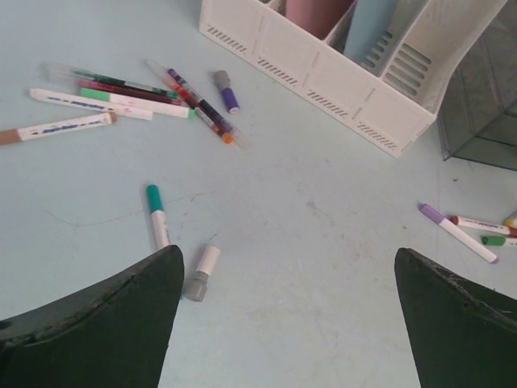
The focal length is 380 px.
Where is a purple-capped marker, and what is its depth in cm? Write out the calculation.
Position in the image: (425, 209)
Edge pixels: (422, 206), (497, 262)
Apparent span = √((497 − 422)² + (262 − 206)²) = 94 px
Real span ≈ 12.2 cm
Depth = focal length × real span / apparent span = 380 × 12.2 / 94 = 49.3 cm
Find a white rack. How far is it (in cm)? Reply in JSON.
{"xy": [245, 24], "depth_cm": 46.5}
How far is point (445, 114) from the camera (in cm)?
54.8
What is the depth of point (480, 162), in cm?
57.4
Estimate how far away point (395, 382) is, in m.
0.389
